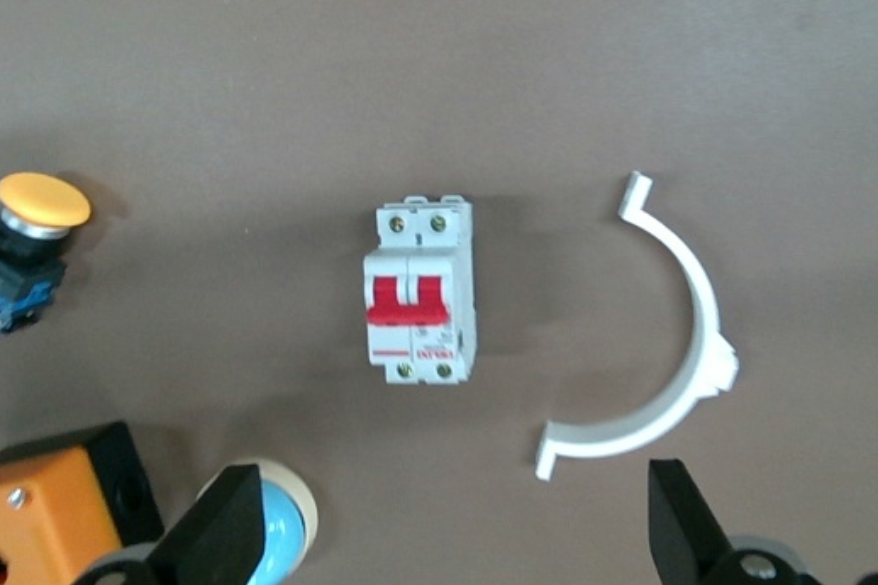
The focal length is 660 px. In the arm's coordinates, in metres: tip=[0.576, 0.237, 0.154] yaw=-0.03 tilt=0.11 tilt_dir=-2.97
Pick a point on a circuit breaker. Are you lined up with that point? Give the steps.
Circuit breaker: at (417, 275)
Where the gripper would land: (509, 311)
Error right in the image ~ -0.031 m
Error up in the image ~ 0.031 m
Image right, in the arm's axes = (cos(yaw), sin(yaw)) = (cos(-0.03), sin(-0.03)) = (1.000, -0.030)
Image up, in the arm's axes = (-sin(yaw), cos(yaw)) = (0.030, 1.000)
Move = error right * image right + error up * image up = -0.031 * (1.000, -0.030) + 0.031 * (0.030, 1.000) = (-0.030, 0.032) m
New position = tip + move = (0.576, 0.237) + (-0.030, 0.032) = (0.546, 0.269) m
Length of the move = sqrt((-0.030)**2 + 0.032**2) = 0.044 m
Lined up (within 0.02 m)? 0.044 >= 0.02, so no
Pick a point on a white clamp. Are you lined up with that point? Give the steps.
White clamp: at (707, 372)
Where the gripper would land: (509, 311)
Error right in the image ~ 0.093 m
Error up in the image ~ -0.022 m
Image right, in the arm's axes = (cos(yaw), sin(yaw)) = (cos(-0.03), sin(-0.03)) = (1.000, -0.030)
Image up, in the arm's axes = (-sin(yaw), cos(yaw)) = (0.030, 1.000)
Move = error right * image right + error up * image up = 0.093 * (1.000, -0.030) + (-0.022) * (0.030, 1.000) = (0.092, -0.025) m
New position = tip + move = (0.576, 0.237) + (0.092, -0.025) = (0.668, 0.212) m
Length of the move = sqrt(0.092**2 + (-0.025)**2) = 0.095 m
Lined up (within 0.02 m)? 0.095 >= 0.02, so no
